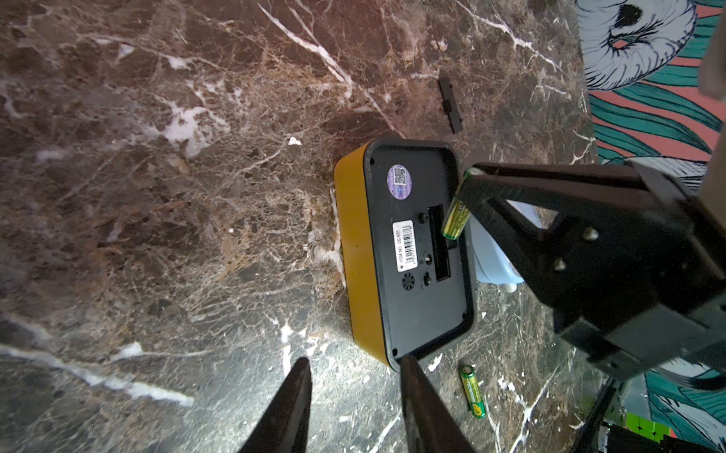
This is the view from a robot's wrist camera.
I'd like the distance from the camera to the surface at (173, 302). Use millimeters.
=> About 137 mm from the camera.
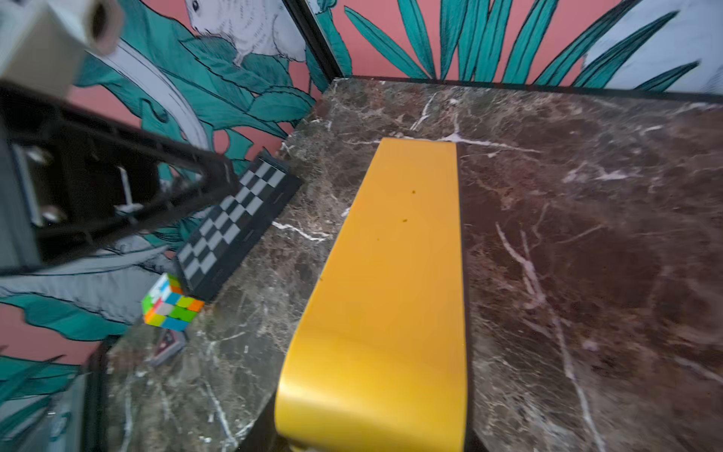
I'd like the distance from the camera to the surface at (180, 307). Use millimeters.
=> About 393 mm from the camera.
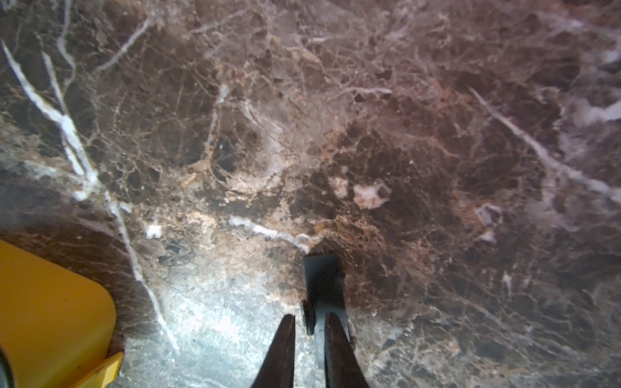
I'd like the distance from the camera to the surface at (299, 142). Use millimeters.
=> About 103 mm from the camera.
